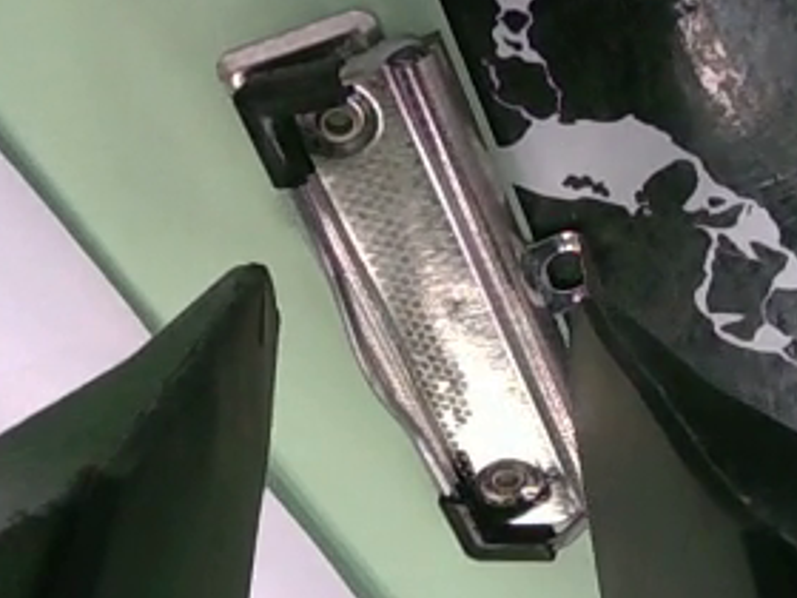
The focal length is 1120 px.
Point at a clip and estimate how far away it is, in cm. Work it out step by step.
Location: (414, 294)
Endpoints: (348, 326), (530, 237)
Apparent span = √((530 - 348)² + (326 - 237)²) = 203 px
Real span ≈ 3.1 cm
Depth = focal length × real span / apparent span = 1120 × 3.1 / 203 = 17.1 cm
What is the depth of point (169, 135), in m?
0.156
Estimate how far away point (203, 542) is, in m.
0.108
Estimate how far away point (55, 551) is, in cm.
6.8
